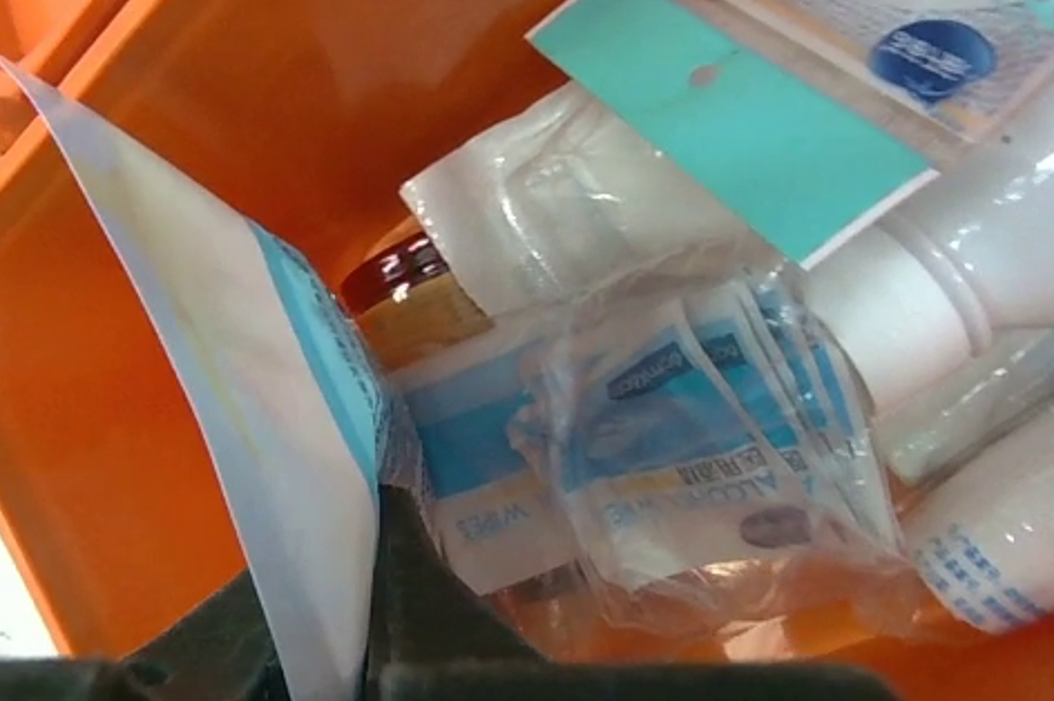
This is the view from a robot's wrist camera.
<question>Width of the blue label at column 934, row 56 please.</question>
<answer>approximately 1.2cm</answer>
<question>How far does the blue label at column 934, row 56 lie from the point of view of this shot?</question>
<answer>approximately 11.6cm</answer>
